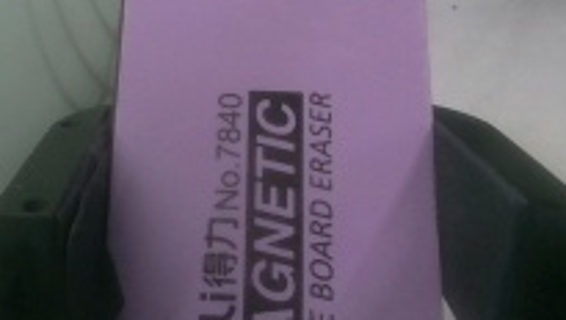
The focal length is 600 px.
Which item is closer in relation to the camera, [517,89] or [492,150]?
[492,150]

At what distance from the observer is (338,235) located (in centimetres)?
8.1

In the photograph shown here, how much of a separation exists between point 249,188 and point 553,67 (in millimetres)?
297

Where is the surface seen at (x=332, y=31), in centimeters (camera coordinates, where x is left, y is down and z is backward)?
(-0.7, -1.8, -8.5)

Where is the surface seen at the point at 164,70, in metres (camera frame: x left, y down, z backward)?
(0.016, -0.012, -0.081)

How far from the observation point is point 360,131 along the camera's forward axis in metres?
0.08

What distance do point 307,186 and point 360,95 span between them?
0.049 ft

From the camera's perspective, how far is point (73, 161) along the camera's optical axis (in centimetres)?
7.4

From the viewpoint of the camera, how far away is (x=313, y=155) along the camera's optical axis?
0.268 feet

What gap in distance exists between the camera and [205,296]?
0.08 metres

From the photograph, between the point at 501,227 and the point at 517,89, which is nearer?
the point at 501,227

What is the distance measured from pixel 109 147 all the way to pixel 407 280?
44 mm

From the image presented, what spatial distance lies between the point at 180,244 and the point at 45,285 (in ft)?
0.06

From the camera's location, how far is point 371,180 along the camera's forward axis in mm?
83

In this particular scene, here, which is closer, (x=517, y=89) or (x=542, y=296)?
(x=542, y=296)

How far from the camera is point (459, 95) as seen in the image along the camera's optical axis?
32.3 centimetres

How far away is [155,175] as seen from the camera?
3.09 inches

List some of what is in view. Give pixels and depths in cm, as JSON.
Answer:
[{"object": "purple eraser", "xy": [271, 183], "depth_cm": 8.0}]
